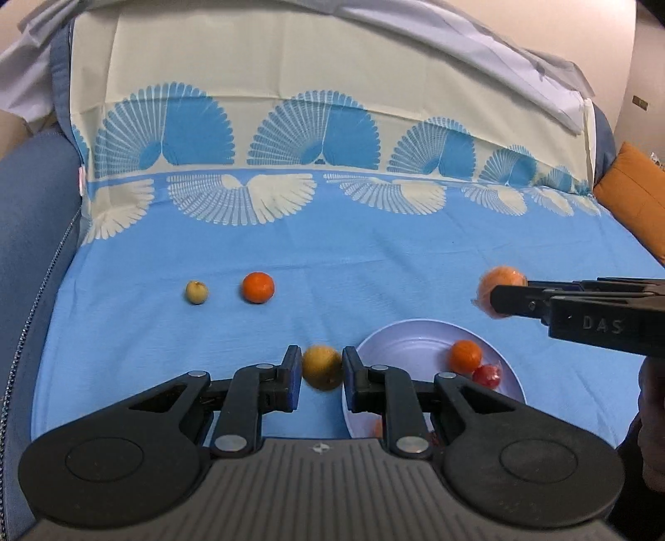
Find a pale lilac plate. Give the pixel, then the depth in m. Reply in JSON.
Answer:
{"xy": [407, 341], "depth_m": 0.328}

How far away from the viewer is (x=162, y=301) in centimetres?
33.4

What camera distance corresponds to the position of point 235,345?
309mm

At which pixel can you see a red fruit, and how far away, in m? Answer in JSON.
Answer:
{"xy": [488, 375], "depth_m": 0.280}

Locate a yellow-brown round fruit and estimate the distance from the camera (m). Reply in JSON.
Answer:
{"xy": [322, 366], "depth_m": 0.140}

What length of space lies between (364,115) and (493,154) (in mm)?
417

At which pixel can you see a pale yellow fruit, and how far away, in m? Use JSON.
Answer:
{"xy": [196, 292], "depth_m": 0.331}

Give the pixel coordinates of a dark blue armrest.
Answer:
(33, 232)

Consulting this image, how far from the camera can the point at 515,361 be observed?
1.067ft

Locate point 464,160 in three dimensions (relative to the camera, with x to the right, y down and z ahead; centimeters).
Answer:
(36.4, -30.5, 70.1)

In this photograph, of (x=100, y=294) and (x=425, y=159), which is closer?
(x=100, y=294)

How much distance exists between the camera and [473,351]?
29.9 centimetres

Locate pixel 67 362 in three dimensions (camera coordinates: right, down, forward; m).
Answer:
(-0.277, 0.091, 0.238)

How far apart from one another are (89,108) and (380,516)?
63.1 cm

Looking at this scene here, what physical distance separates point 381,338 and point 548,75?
3.404 ft

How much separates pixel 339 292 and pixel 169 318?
0.208 metres

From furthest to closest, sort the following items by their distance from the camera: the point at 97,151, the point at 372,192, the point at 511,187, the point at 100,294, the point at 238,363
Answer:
the point at 511,187 > the point at 372,192 > the point at 97,151 > the point at 100,294 > the point at 238,363

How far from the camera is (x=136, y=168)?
45.1 cm

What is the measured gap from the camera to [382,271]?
424 millimetres

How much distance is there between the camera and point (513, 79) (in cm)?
59.2

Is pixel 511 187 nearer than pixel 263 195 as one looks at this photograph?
No

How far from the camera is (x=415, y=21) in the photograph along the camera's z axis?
1.508ft

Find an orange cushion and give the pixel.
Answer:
(636, 195)
